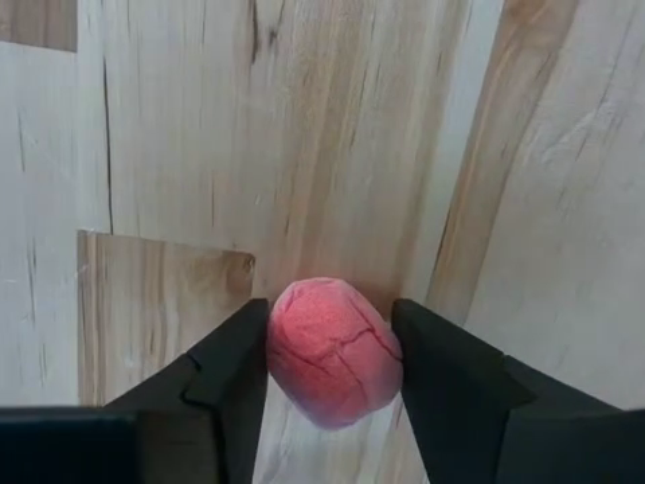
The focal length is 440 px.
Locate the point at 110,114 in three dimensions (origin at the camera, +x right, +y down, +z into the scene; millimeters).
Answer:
(-47, -28, 93)

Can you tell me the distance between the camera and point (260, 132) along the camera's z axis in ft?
0.317

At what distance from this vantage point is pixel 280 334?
0.093 m

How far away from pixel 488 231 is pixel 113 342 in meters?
0.100

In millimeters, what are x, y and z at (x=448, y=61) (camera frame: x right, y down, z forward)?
(27, -38, 94)

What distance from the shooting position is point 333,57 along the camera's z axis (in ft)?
0.302

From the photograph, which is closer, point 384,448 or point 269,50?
point 269,50

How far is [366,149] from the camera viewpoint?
0.325ft

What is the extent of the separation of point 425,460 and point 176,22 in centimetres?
10.3

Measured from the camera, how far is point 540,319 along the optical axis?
0.383 feet

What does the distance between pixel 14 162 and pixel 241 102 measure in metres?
0.054

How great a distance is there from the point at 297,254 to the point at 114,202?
45mm

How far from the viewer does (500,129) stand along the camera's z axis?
9.9cm

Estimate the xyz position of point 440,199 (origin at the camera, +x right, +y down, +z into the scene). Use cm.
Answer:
(2.8, -1.0, 10.4)

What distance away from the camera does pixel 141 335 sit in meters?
0.112

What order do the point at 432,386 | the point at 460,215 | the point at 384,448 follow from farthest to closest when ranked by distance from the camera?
1. the point at 384,448
2. the point at 460,215
3. the point at 432,386

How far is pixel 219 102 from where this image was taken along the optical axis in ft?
0.309

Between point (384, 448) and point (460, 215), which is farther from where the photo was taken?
point (384, 448)

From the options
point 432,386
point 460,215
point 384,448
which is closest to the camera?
point 432,386

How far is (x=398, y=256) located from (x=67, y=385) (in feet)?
0.315

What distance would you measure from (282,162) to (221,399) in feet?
0.186

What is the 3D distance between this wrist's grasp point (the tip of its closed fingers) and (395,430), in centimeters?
4.2

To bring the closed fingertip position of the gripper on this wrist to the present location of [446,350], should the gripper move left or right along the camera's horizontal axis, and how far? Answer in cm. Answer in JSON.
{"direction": "right", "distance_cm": 1.8}

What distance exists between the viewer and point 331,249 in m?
0.107

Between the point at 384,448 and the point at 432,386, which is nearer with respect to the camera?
the point at 432,386

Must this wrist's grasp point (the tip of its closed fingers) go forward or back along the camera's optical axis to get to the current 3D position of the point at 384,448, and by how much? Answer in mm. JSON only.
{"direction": "forward", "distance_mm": 19}

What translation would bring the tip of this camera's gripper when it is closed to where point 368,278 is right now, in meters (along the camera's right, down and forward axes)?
(0.007, -0.011, 0.000)
